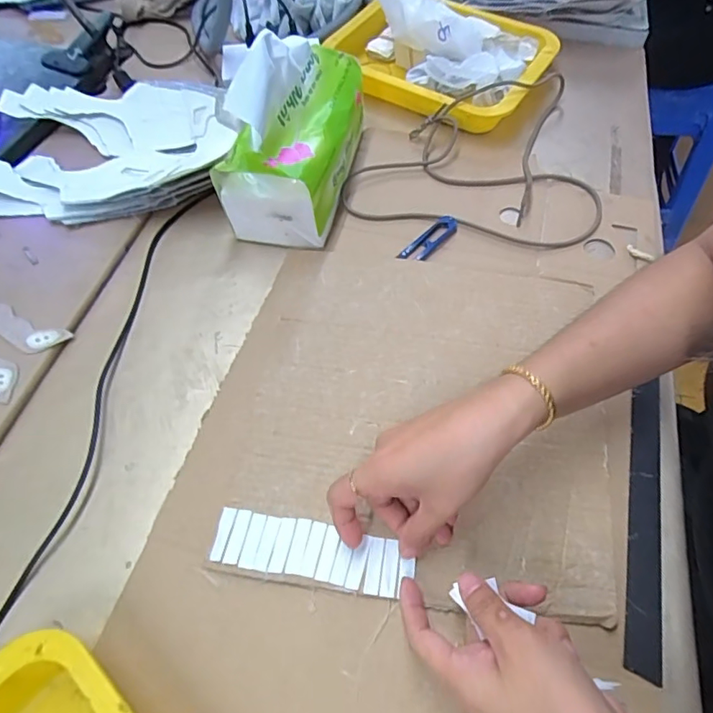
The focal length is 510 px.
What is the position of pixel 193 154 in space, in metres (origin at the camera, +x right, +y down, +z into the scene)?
(-0.168, -0.213, 0.544)

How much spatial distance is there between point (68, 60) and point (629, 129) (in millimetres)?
681

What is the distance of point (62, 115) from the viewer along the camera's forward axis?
0.60 meters

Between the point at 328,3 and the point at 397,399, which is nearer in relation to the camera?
the point at 397,399

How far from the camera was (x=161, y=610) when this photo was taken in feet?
1.18

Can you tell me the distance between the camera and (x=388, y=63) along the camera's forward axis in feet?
2.12

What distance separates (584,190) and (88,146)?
21.92 inches

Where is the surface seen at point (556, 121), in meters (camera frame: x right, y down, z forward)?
(0.242, -0.283, 0.582)

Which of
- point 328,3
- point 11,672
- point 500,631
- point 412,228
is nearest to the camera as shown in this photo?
point 500,631

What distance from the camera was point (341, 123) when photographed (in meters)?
0.49

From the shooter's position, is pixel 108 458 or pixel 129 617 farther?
pixel 108 458

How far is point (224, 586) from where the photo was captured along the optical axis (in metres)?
0.36

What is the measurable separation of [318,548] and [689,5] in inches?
42.62

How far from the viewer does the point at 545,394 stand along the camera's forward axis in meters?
0.30

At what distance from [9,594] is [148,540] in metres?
0.09

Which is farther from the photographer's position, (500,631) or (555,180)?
(555,180)

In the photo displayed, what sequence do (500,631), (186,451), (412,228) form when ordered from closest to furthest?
(500,631), (186,451), (412,228)

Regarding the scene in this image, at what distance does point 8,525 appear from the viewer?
401 millimetres

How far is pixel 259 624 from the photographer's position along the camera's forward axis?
347 millimetres

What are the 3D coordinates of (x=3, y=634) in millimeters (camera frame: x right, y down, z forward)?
(-228, 180, 363)

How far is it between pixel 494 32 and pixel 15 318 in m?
0.61

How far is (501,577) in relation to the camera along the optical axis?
1.136 feet

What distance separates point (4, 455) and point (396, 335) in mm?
323
